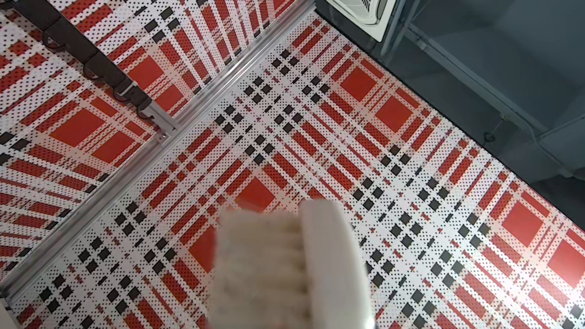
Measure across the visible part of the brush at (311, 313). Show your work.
Real size ~ 3.1 cm
Edges: (207, 313), (372, 313)
Size in pixels = 372 - 207 = 165 px
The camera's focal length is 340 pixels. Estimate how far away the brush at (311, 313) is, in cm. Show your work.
Depth = focal length * real size / size in pixels = 340 * 3.1 / 165 = 6.4 cm
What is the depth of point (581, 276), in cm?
73.6
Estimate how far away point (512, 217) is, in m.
0.774
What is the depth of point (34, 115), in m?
0.541
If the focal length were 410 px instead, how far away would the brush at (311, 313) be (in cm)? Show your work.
Depth = focal length * real size / size in pixels = 410 * 3.1 / 165 = 7.7 cm
